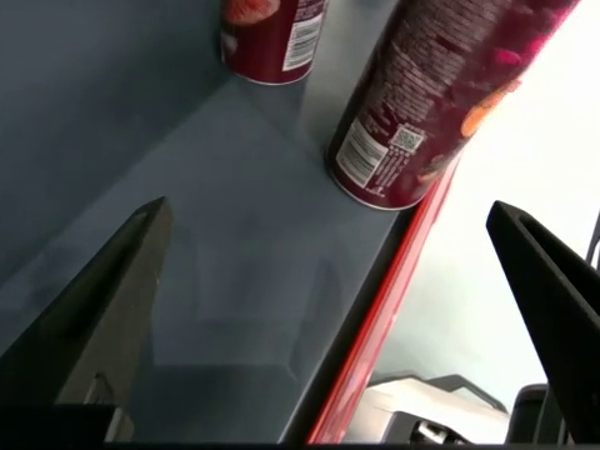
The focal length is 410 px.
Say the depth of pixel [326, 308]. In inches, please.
Approx. 7.8 in

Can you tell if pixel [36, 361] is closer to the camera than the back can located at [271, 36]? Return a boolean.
True

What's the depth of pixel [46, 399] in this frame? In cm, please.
Approx. 6.5 cm

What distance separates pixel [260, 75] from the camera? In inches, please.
Approx. 10.4 in

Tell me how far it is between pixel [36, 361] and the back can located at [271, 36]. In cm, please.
Approx. 21.5 cm

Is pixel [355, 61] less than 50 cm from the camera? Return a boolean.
True

